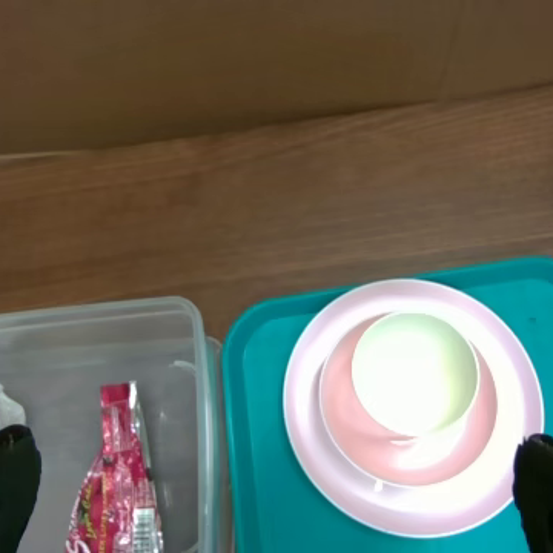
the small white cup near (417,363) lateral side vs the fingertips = right
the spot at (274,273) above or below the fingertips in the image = above
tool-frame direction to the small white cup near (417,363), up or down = down
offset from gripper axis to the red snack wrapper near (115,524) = 11.8 centimetres to the left, then 24.4 centimetres down
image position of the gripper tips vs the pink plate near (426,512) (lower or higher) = higher
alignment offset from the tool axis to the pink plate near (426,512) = 10.2 centimetres to the right, then 22.4 centimetres down
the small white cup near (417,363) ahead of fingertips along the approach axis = 17.9 centimetres
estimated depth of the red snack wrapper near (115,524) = 35.7 centimetres
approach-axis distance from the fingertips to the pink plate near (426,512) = 16.6 centimetres
